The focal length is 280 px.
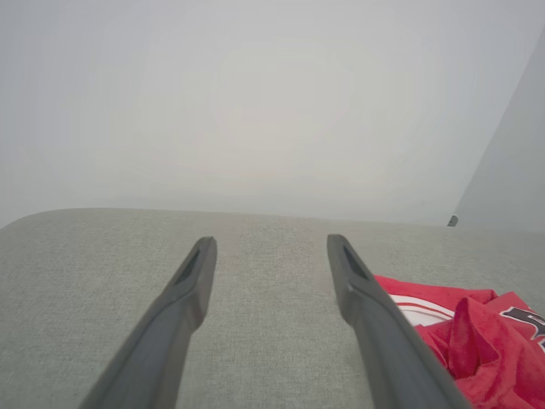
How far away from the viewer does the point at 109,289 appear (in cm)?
29.7

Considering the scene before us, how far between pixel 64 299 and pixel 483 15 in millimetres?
794

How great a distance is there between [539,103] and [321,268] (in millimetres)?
686

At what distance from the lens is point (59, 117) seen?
532 millimetres

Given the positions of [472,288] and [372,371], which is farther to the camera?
[472,288]

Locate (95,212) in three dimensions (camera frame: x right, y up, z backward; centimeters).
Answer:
(-28.5, -1.3, -44.7)

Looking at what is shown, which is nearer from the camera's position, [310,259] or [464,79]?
[310,259]

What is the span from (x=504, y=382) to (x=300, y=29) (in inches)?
21.12

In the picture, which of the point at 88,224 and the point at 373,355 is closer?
the point at 373,355

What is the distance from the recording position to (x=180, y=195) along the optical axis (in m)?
0.638

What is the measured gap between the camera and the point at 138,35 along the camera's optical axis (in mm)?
469

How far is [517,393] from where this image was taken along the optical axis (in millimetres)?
186

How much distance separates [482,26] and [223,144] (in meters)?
0.560

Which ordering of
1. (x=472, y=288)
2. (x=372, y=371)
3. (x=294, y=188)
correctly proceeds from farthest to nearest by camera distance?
1. (x=294, y=188)
2. (x=472, y=288)
3. (x=372, y=371)

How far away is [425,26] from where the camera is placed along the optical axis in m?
0.496

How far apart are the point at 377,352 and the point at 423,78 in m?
0.634

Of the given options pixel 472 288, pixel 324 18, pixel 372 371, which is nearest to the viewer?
pixel 372 371

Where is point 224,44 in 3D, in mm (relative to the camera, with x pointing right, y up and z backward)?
(-86, 288, -488)

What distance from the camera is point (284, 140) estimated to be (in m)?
0.594

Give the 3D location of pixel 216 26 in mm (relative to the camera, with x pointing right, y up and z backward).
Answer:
(-97, 308, -470)

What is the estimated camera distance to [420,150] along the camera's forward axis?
633 millimetres

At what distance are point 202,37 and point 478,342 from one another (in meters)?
0.553

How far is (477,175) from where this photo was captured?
26.86 inches
